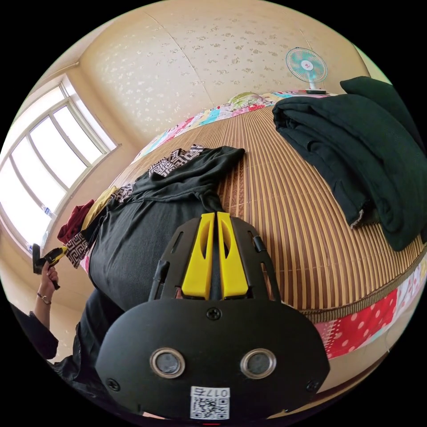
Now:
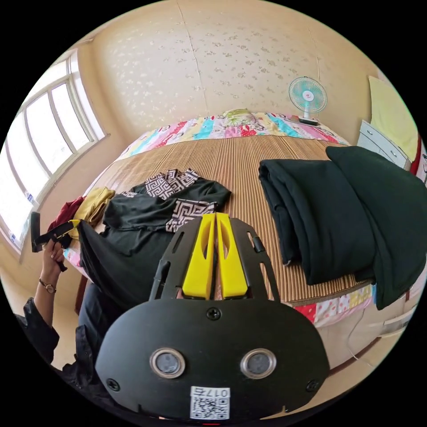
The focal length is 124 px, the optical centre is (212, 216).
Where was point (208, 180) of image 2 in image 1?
[215, 148]
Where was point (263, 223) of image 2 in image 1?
[296, 173]
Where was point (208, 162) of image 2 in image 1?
[215, 136]
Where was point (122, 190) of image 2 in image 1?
[128, 184]
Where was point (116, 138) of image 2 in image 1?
[128, 146]
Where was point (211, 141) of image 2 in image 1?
[218, 122]
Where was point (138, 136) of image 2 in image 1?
[149, 141]
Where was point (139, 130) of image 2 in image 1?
[149, 136]
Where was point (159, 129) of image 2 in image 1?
[168, 130]
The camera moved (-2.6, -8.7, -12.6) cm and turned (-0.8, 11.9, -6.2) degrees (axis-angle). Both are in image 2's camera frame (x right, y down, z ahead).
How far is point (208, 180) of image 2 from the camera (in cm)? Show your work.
Match in image 1: (215, 148)
Lens distortion: too large to triangulate
Estimated depth ~ 50.3 cm
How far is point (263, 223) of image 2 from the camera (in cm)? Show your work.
Match in image 1: (296, 173)
Lens distortion: too large to triangulate
Estimated depth ~ 34.2 cm
